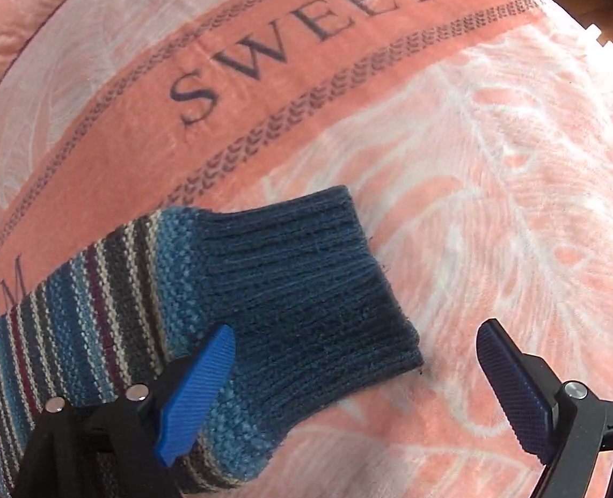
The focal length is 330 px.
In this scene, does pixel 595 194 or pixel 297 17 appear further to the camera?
pixel 297 17

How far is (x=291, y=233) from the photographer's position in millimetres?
136

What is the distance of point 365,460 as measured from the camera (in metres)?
0.12

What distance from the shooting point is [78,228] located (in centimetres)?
16.8

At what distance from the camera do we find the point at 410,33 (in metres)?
0.16

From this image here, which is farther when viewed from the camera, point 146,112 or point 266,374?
point 146,112

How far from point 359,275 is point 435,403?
0.07 meters

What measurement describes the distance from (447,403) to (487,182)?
0.342ft

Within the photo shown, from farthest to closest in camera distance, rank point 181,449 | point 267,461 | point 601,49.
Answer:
point 601,49 → point 267,461 → point 181,449

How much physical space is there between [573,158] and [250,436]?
0.21 metres

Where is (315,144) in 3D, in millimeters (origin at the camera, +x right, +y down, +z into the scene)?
(3, -50, 151)

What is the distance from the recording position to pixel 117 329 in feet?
0.47

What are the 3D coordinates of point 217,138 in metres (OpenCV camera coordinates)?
(-0.048, -0.056, 0.159)

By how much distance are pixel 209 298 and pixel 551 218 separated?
0.16 meters

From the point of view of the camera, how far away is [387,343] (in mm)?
122

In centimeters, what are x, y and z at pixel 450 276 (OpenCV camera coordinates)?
(6.1, 1.3, 13.1)

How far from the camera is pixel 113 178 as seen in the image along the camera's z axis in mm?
167

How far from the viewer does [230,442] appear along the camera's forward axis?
116 millimetres

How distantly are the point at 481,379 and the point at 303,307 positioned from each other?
0.277 feet

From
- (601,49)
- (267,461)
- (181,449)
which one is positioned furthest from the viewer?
(601,49)

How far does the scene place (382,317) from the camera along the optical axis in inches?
4.89

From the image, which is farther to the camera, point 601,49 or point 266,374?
point 601,49
